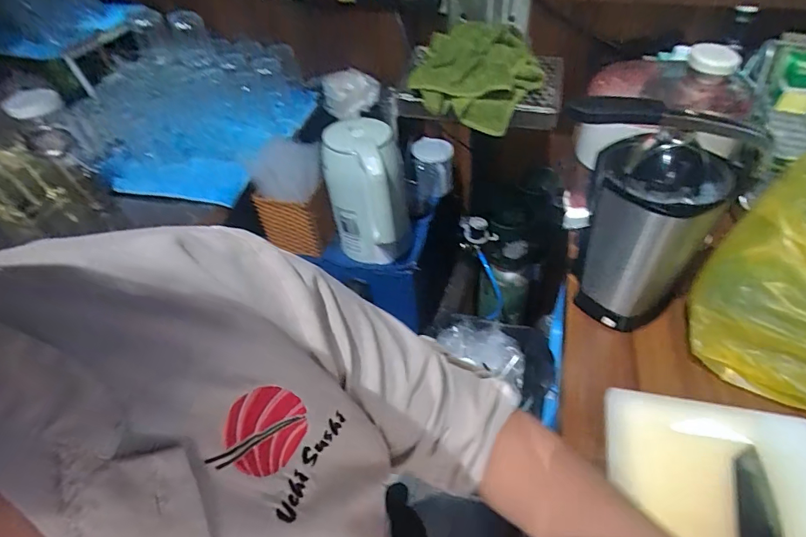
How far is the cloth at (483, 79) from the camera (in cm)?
61.6
